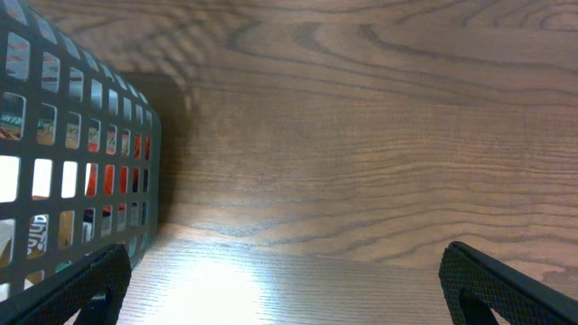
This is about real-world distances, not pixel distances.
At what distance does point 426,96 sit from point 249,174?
23.3cm

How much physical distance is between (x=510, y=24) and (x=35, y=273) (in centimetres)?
50.7

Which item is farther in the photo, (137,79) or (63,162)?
(137,79)

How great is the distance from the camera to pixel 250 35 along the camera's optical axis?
14.93 inches

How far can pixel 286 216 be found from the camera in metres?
0.356

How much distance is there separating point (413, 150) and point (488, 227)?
11.9 centimetres

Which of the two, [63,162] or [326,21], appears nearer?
[63,162]

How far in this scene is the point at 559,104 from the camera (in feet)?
1.083

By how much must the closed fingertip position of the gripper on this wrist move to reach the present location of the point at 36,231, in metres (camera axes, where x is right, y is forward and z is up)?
(-0.158, 0.089, -0.010)

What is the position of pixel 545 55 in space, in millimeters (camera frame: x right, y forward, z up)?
(300, 335, 122)

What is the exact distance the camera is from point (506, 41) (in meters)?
0.342

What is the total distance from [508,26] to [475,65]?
5.9 cm

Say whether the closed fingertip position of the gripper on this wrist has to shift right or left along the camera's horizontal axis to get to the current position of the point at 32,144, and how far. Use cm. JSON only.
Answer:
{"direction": "left", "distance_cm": 15.4}

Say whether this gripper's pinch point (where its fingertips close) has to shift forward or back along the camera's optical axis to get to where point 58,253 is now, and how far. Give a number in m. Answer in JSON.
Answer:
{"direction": "forward", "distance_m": 0.104}

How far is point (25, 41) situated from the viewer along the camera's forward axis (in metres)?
0.174

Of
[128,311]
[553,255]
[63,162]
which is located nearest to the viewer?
[63,162]

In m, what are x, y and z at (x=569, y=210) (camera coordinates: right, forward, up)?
(0.313, 0.321, -0.055)

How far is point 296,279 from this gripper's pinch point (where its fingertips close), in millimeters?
276

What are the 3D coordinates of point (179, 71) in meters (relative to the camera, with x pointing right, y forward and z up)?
(-0.142, 0.387, 0.118)

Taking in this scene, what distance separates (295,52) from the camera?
37.0 centimetres

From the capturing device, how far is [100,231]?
0.802ft

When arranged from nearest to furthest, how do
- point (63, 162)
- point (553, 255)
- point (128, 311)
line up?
1. point (63, 162)
2. point (553, 255)
3. point (128, 311)

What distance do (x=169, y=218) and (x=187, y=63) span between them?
20.3 cm

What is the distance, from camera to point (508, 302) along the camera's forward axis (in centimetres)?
6.6

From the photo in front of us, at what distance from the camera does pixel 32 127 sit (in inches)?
6.94

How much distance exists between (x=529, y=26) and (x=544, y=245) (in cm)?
25.1
